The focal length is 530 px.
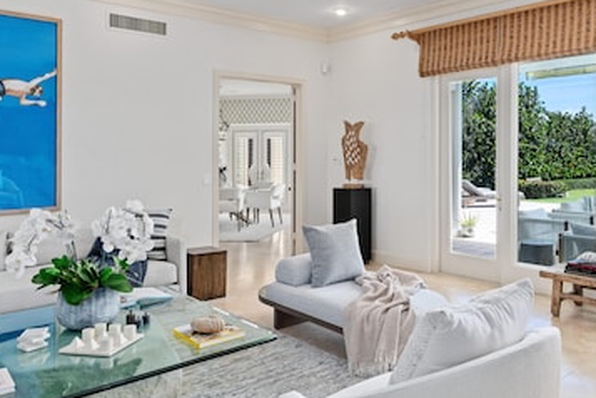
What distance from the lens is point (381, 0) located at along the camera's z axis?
5341 millimetres

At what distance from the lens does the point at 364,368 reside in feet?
10.4

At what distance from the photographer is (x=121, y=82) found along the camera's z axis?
17.2ft

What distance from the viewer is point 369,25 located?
6.06 m

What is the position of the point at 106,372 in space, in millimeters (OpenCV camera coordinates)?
(-789, 717, 2392)

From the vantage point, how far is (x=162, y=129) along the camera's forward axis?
5520mm

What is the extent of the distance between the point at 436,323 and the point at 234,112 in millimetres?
11342

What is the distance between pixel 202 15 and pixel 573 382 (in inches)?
190

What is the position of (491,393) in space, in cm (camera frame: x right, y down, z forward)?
(54, 54, 146)

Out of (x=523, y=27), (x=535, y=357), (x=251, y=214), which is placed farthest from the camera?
(x=251, y=214)

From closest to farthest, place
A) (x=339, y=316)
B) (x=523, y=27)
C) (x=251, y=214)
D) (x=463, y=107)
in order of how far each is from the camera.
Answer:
(x=339, y=316) → (x=523, y=27) → (x=463, y=107) → (x=251, y=214)

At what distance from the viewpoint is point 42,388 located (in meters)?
2.26

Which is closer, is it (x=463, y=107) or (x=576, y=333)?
(x=576, y=333)

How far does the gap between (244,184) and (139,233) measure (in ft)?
32.1

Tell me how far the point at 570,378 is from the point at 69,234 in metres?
2.94

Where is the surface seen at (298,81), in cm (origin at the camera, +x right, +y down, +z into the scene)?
(2, -146, 646)

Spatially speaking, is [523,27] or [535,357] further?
[523,27]

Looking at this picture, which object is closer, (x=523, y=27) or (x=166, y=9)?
(x=523, y=27)

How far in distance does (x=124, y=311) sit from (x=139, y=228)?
528mm

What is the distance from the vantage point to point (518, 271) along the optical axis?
4.92 meters

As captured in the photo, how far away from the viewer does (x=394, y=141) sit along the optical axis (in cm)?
590

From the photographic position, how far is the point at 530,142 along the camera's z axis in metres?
4.81

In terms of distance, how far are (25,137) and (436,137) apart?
3850 millimetres
